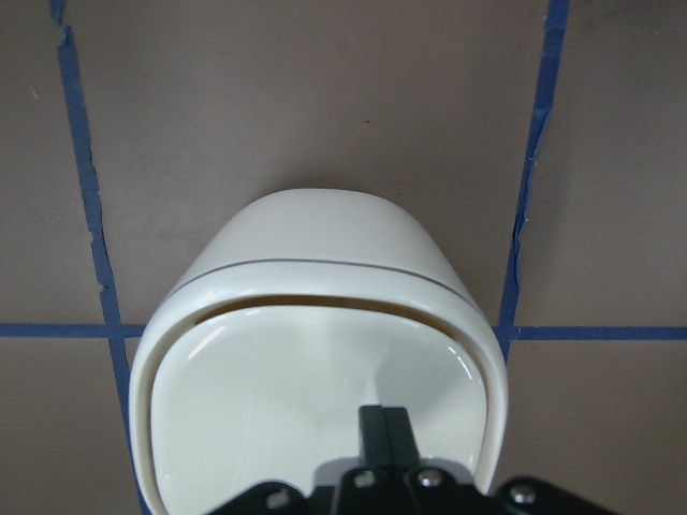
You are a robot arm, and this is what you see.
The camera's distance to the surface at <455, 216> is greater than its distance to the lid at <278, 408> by 4.7 inches.
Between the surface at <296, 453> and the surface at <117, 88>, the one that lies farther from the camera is the surface at <117, 88>.
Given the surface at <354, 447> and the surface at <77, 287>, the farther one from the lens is the surface at <77, 287>.
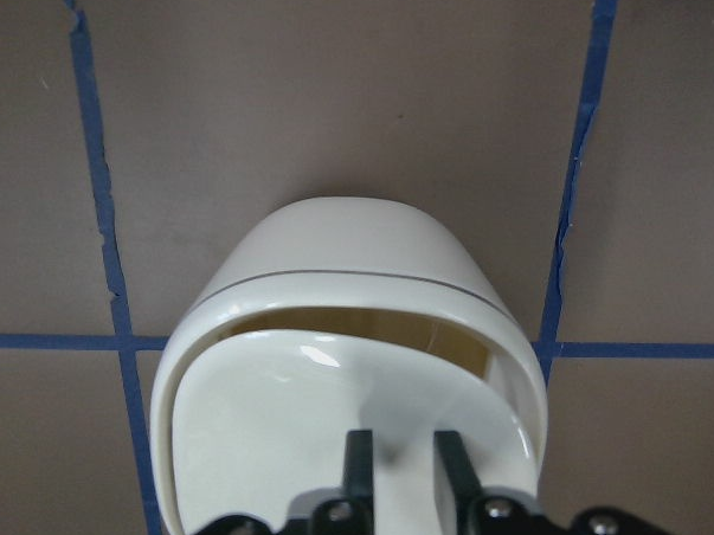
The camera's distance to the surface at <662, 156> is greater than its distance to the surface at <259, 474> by 4.0 inches.
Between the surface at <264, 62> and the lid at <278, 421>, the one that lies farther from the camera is the surface at <264, 62>.
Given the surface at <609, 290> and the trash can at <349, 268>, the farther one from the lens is the surface at <609, 290>.
